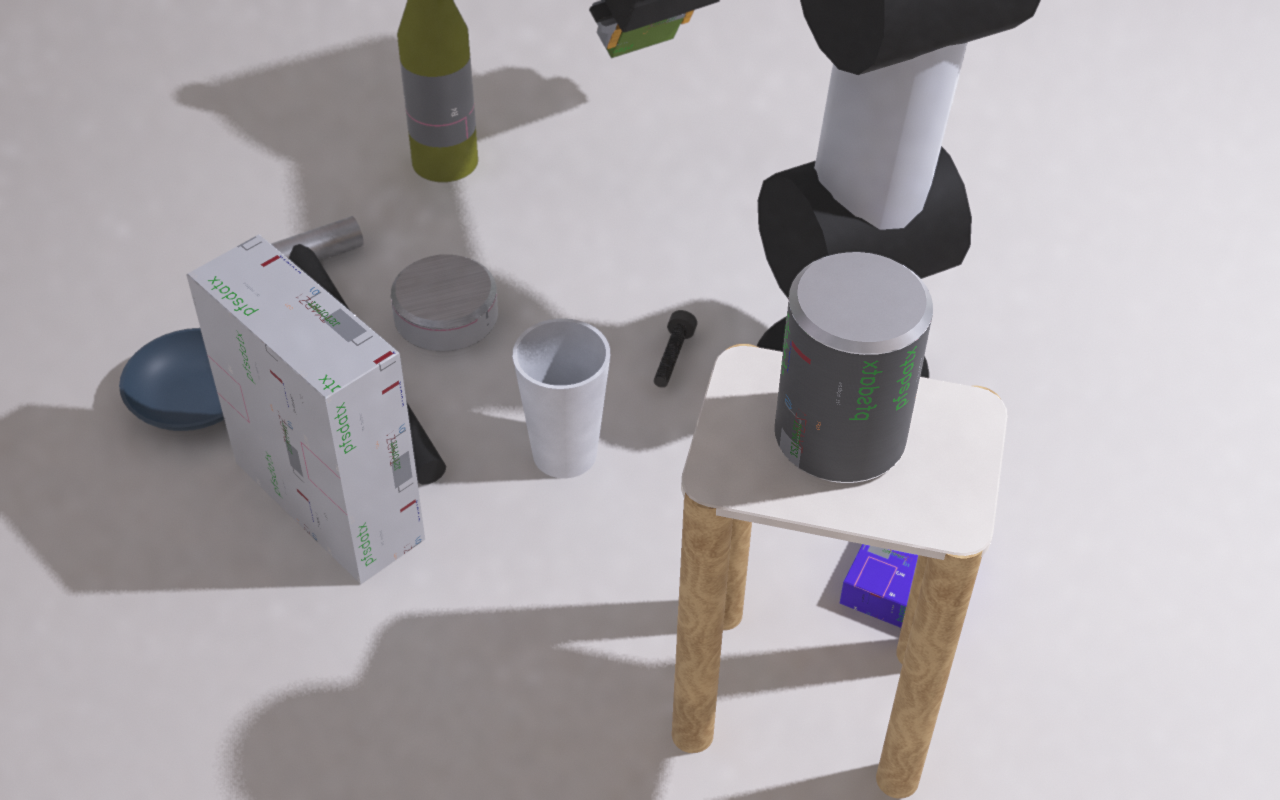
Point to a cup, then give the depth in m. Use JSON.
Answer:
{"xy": [562, 408], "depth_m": 1.163}

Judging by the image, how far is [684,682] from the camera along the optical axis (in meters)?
1.020

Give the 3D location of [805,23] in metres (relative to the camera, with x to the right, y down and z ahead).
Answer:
(0.164, -0.374, 1.630)

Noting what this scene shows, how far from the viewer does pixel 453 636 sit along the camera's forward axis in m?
1.138

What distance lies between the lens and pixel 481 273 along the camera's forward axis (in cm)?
133.2

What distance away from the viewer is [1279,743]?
1.089 meters

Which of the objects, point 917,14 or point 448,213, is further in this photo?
point 448,213

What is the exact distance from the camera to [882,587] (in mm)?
1136

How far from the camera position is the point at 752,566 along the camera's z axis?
118.1cm

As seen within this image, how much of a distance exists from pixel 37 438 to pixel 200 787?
344mm

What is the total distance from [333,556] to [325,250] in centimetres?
31.2

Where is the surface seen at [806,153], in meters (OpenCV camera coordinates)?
(0.152, -0.225, 1.494)

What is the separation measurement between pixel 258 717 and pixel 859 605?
16.44 inches

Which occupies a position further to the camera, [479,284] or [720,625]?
[479,284]

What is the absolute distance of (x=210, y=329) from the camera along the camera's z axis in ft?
3.663

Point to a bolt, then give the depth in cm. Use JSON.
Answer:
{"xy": [679, 332], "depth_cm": 131.5}

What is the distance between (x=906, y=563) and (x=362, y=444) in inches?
15.20

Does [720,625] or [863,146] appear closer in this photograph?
[720,625]

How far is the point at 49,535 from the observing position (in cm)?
119.2
